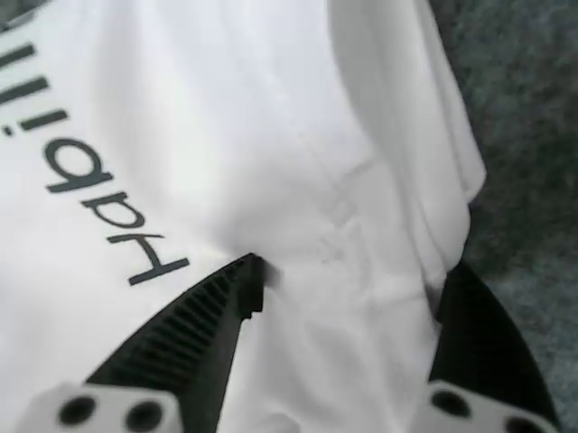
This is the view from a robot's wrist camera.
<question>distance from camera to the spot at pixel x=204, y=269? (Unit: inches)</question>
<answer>5.3</answer>
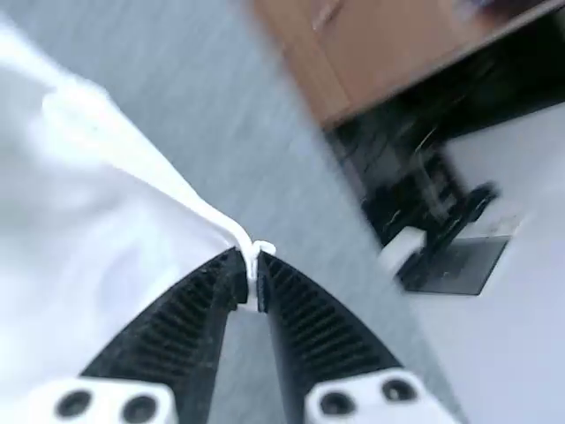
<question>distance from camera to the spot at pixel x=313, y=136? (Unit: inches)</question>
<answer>15.6</answer>
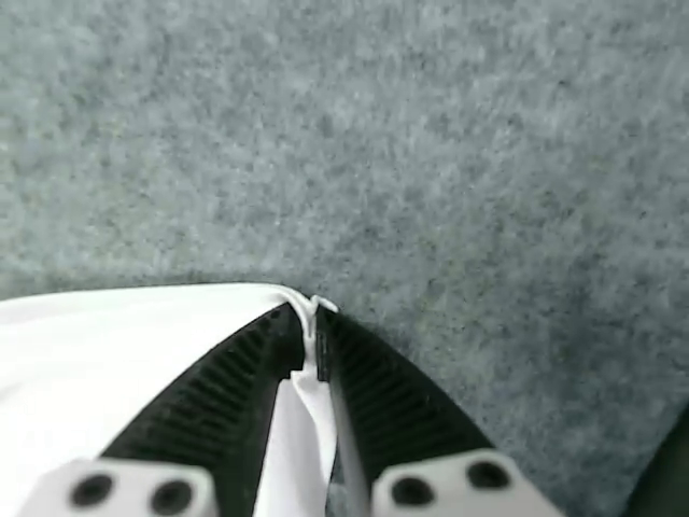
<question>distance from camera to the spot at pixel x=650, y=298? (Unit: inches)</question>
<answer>4.6</answer>
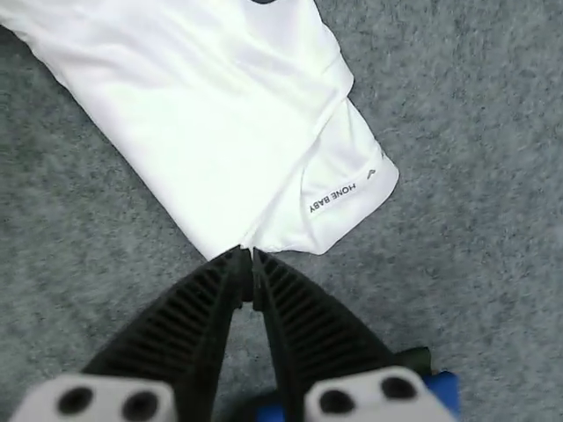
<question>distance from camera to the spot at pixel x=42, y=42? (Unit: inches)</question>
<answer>7.0</answer>
